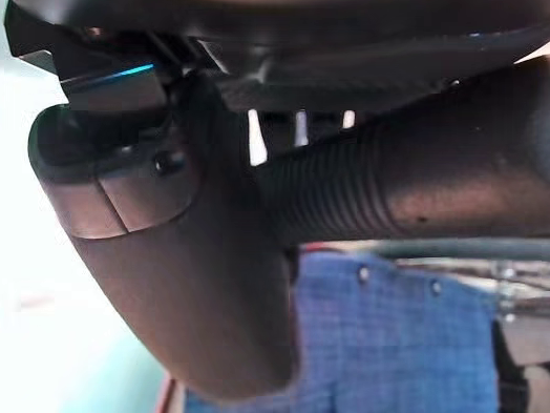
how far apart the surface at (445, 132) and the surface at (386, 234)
roughly 0.025 m
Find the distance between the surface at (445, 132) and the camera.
roughly 0.059 m
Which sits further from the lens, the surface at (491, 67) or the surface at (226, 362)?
the surface at (226, 362)
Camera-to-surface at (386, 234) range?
roughly 0.071 m
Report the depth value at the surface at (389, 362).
roughly 0.282 m
